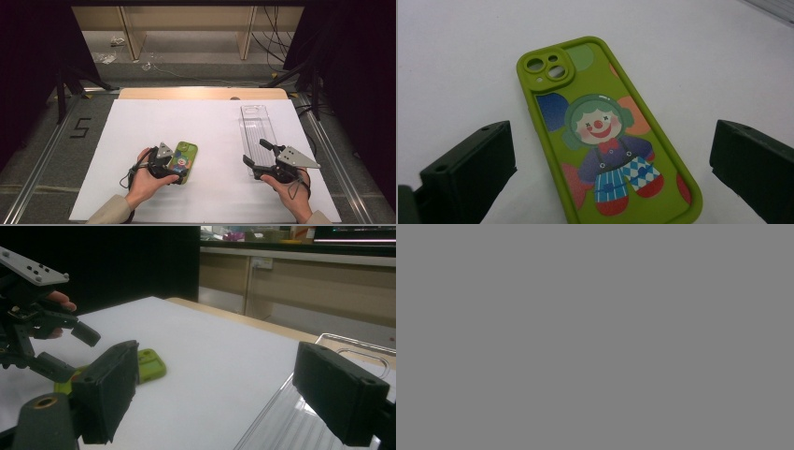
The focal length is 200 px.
[INFO] pixel (329, 297) compared to pixel (90, 307), nearer: pixel (90, 307)
[INFO] closest between the case at (152, 363) and the tray at (286, 419): the tray
[INFO] depth to pixel (105, 275): 104.6 cm
[INFO] measured depth of pixel (222, 409): 25.2 cm
[INFO] distance camera to pixel (339, 372): 7.1 cm
